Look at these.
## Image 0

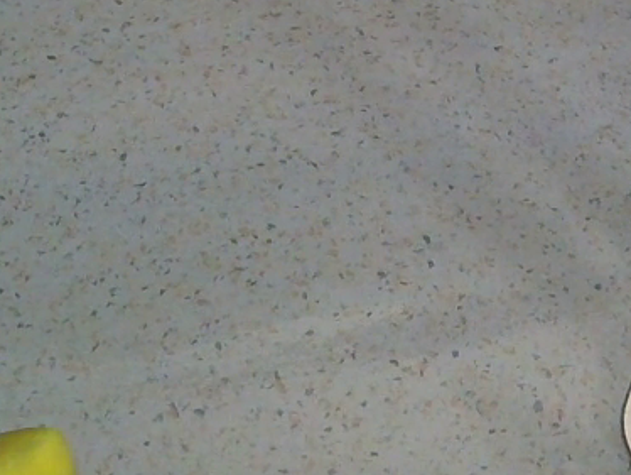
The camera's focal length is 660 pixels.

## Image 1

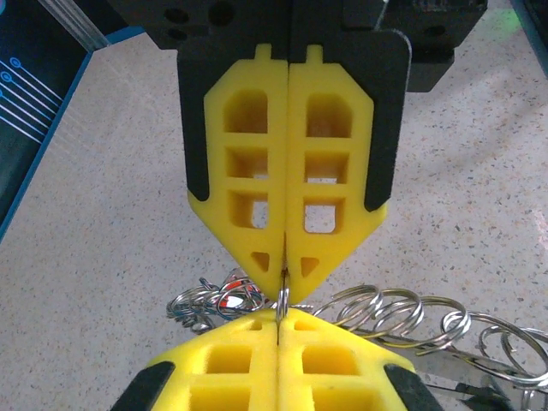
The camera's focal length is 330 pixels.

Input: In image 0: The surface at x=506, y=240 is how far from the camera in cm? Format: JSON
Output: {"result_cm": 28.9}
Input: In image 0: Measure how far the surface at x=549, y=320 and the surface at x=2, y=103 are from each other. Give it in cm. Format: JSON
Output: {"result_cm": 26.0}
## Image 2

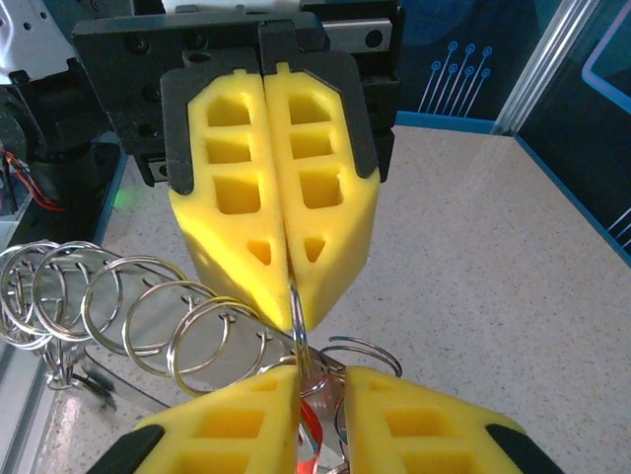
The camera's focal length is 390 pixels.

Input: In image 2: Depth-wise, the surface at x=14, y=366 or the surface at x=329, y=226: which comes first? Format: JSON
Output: {"result": "surface at x=329, y=226"}
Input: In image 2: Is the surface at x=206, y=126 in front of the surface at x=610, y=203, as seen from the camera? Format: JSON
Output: {"result": true}
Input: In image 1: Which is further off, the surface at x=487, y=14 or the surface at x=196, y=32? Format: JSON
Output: {"result": "surface at x=487, y=14"}
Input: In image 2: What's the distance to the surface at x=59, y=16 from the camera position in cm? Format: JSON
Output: {"result_cm": 32.1}
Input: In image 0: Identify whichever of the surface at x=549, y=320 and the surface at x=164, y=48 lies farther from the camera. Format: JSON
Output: {"result": "surface at x=164, y=48"}
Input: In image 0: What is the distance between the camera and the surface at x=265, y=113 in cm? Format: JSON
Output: {"result_cm": 31.2}
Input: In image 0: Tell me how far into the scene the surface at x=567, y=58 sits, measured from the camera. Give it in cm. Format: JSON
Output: {"result_cm": 33.6}
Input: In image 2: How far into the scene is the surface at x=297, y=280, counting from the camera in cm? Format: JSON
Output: {"result_cm": 8.5}
